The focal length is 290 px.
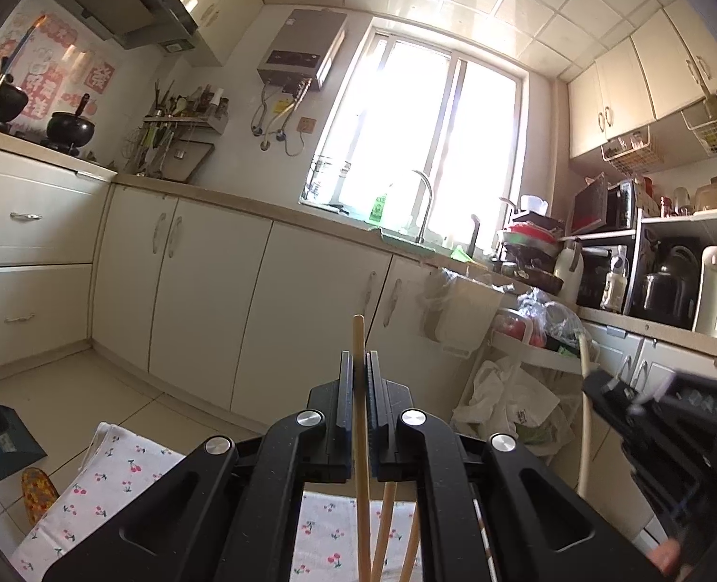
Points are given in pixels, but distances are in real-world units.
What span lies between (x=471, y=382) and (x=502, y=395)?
0.155 meters

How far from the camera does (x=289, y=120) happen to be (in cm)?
132.6

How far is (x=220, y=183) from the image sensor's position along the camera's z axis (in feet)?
4.377

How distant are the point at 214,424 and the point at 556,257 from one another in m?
1.539

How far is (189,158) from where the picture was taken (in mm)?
1222

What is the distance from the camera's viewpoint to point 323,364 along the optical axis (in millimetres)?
883

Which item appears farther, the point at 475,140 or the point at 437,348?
the point at 475,140

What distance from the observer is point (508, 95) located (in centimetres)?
144.0

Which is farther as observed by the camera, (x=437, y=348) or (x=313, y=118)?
(x=313, y=118)

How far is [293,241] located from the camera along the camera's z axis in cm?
85.1

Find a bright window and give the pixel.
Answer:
(423, 134)

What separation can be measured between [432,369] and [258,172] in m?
1.214

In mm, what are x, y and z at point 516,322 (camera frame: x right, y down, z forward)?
(420, 84, 697)

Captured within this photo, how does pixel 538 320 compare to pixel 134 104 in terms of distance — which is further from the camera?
pixel 134 104

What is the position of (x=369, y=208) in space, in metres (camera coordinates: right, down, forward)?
(0.057, -0.415, 1.449)

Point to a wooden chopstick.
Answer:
(362, 405)

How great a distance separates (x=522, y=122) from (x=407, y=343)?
62.50 inches

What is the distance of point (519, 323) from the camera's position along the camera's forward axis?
0.684 meters

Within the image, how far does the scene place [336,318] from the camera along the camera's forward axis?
2.857 feet
